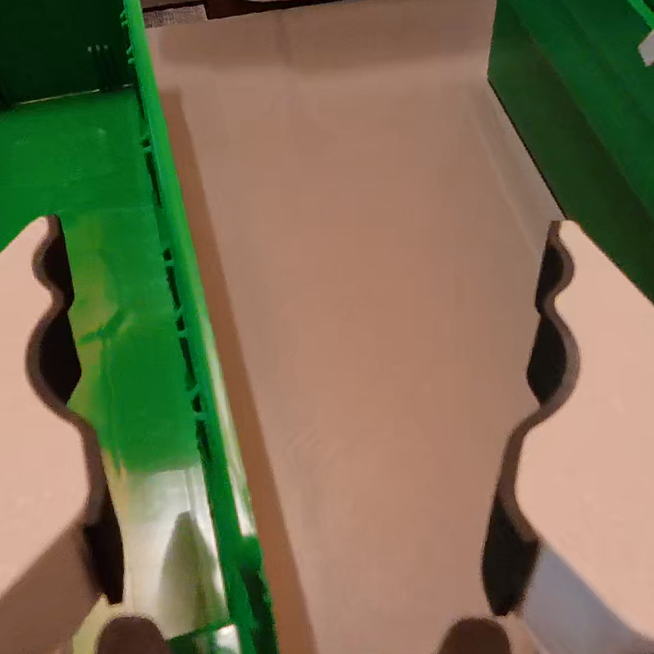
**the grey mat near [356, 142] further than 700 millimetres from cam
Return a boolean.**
false

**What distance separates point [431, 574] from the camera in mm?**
212

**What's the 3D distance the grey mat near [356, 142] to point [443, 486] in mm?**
168

